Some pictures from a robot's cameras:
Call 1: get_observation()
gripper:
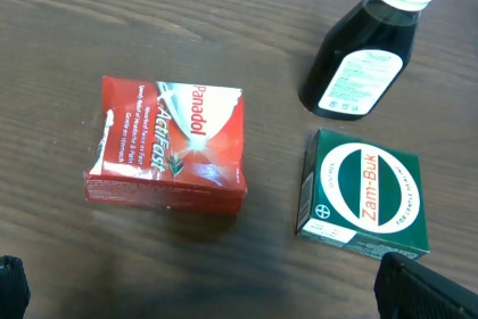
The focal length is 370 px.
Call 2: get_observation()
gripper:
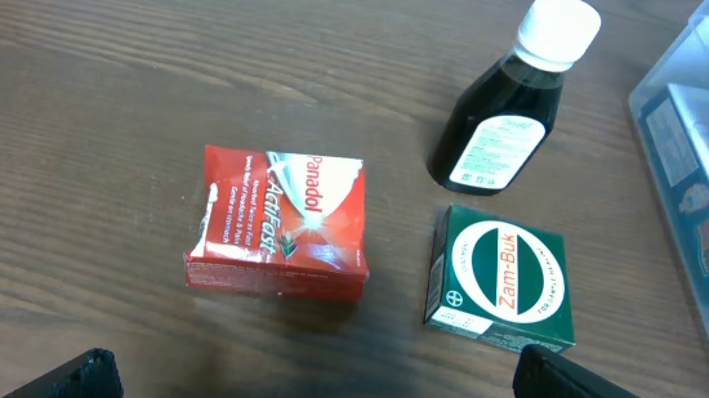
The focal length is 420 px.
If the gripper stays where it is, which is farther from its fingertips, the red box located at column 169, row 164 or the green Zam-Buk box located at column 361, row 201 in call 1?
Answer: The green Zam-Buk box
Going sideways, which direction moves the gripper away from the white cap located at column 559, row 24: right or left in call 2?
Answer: Left
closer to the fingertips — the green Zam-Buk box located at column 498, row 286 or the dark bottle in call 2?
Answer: The green Zam-Buk box
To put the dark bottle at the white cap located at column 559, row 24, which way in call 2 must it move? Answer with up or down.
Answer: Up
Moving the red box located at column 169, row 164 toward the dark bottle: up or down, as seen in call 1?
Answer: Up
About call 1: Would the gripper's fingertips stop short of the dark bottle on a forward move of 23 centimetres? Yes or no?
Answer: No
